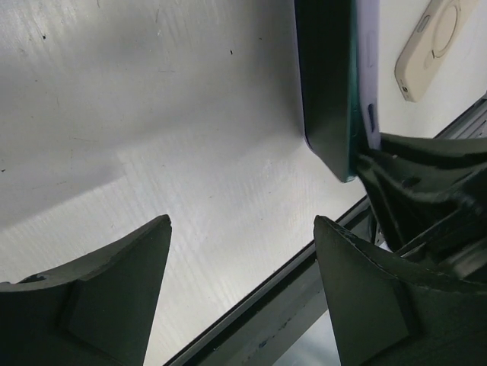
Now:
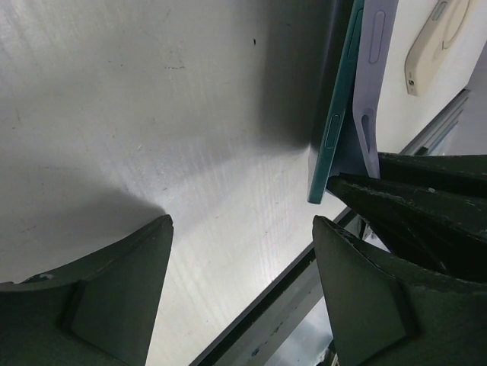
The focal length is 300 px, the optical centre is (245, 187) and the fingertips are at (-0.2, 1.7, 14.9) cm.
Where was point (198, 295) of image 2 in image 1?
[198, 269]
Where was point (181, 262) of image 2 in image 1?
[180, 233]
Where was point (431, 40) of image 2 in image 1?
[418, 49]
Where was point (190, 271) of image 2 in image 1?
[189, 243]
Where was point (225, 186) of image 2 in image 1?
[218, 171]
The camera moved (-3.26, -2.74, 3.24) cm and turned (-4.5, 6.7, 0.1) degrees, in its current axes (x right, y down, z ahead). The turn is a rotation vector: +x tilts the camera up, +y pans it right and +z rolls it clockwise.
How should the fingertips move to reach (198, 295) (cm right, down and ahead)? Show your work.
In image 1: (198, 269)
Lens distortion: small
With the camera's turn undone = (198, 269) rotated by (4.5, -6.7, -0.1) degrees = (163, 246)
Shift in y = 246 - 295 = -49 px
Pixels from centre = 246 - 187 = 59 px
Depth = (focal length * move down - pixels from centre * move ahead) / shift = (300 * (-2.74) - 59 * 3.24) / (-49) = (-822 - 191.16) / (-49) = -1013.16 / (-49) = 20.7 cm
Right of the camera = (x - centre x) * depth / focal length = (198 - 245) * 20.7 / 300 = -3.2 cm
Down from the camera = (y - centre y) * depth / focal length = (295 - 187) * 20.7 / 300 = 7.5 cm
Offset = (right, down, depth) - fingertips = (-3.2, 7.5, 20.7) - (-0.2, 1.7, 14.9) = (-3.0, 5.8, 5.8) cm
Between the fingers? no
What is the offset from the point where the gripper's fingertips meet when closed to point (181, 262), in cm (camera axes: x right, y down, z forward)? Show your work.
In image 1: (180, 233)
Lens distortion: small
With the camera's turn undone = (180, 233) rotated by (4.5, -6.7, -0.1) degrees = (143, 210)
Shift in y = 210 - 262 = -52 px
Pixels from centre = 210 - 187 = 23 px
Depth = (focal length * move down - pixels from centre * move ahead) / shift = (300 * (-2.74) - 23 * 3.24) / (-52) = (-822 - 74.52) / (-52) = -896.52 / (-52) = 17.2 cm
Right of the camera = (x - centre x) * depth / focal length = (181 - 245) * 17.2 / 300 = -3.7 cm
Down from the camera = (y - centre y) * depth / focal length = (262 - 187) * 17.2 / 300 = 4.3 cm
Offset = (right, down, depth) - fingertips = (-3.7, 4.3, 17.2) - (-0.2, 1.7, 14.9) = (-3.5, 2.6, 2.3) cm
Between the fingers? no
